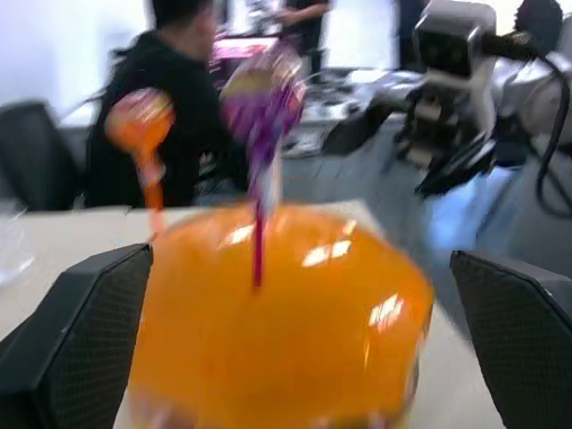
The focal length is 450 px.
Tell me the distance from the viewpoint to point (66, 289).
It's 7.0 centimeters away.

What's the range from the camera to point (446, 19)?
It's about 31.1 centimeters away.

Estimate the camera's range to point (108, 420).
Close to 7.3 centimeters.

What's the depth of point (125, 274) in this frame?
About 8.4 centimeters.

Determine whether point (469, 279) or point (395, 97) is closer to the camera.
Pretty sure it's point (469, 279).

Using depth, how far is point (125, 274) from point (108, 420)?
My estimate is 2.6 centimeters.

Need depth of point (560, 115) from the camera.
Estimated at 35.2 centimeters.

